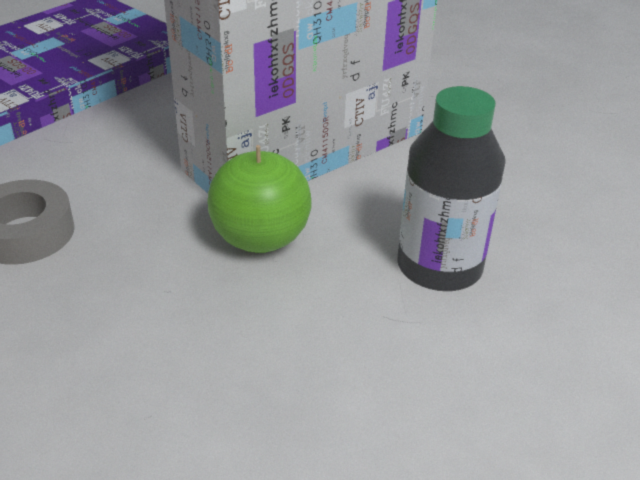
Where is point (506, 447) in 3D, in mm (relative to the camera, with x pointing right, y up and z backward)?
(86, -96, -371)

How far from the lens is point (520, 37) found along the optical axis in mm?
716

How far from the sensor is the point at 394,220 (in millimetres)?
503

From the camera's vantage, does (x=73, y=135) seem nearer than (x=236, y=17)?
No

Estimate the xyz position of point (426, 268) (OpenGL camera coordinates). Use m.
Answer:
(0.059, -0.016, -0.446)

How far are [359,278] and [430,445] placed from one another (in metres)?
0.118

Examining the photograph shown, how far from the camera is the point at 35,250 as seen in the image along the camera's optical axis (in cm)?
46.0

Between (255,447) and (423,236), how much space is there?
0.478ft

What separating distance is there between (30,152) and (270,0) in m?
0.220

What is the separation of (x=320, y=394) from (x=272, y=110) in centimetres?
17.8

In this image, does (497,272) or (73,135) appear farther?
(73,135)

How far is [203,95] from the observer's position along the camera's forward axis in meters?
0.470

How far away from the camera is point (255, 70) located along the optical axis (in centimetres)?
45.5

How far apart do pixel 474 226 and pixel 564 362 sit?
0.084 metres

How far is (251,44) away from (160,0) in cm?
35.6

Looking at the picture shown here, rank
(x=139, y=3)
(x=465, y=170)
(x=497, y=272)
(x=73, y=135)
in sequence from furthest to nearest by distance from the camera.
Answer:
(x=139, y=3) → (x=73, y=135) → (x=497, y=272) → (x=465, y=170)

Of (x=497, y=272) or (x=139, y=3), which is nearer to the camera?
(x=497, y=272)

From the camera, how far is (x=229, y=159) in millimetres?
478

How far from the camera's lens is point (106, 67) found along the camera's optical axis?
0.605m

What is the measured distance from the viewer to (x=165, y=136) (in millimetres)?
573

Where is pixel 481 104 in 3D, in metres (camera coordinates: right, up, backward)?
(0.081, 0.068, -0.402)

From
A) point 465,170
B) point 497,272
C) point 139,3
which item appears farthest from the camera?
point 139,3

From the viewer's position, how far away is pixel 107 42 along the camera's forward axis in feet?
2.092
